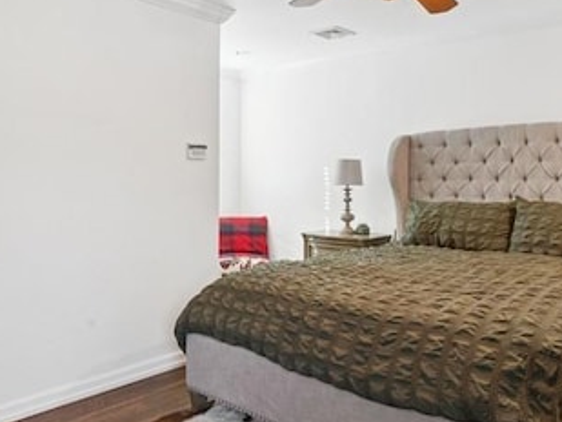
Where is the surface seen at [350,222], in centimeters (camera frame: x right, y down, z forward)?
(61, 10, 467)

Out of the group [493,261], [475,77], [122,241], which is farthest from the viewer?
[475,77]

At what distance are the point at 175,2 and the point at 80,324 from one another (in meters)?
2.00

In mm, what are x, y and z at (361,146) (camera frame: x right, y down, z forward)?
(713, -573, 4725)

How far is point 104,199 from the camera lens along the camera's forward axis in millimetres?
3196

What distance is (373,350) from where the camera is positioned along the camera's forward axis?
6.26 ft

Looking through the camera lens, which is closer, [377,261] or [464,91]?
[377,261]

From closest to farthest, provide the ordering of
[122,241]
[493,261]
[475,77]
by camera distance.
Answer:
1. [493,261]
2. [122,241]
3. [475,77]

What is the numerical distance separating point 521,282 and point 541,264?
0.51 meters

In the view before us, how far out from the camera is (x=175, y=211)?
11.7 feet

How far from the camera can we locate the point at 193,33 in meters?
3.60

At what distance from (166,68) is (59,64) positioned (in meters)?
0.68

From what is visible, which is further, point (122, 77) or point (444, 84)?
point (444, 84)

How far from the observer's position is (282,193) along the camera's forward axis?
17.6 ft

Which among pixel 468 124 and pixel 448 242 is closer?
pixel 448 242

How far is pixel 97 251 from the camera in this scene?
3173 mm

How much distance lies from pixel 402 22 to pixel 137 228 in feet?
7.57

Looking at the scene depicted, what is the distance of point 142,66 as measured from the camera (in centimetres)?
334

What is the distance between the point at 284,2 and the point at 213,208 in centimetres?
145

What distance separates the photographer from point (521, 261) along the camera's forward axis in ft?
8.96

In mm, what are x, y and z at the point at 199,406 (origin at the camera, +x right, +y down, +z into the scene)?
(-394, 962, 2788)

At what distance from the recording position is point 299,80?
5176mm

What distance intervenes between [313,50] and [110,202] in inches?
92.3
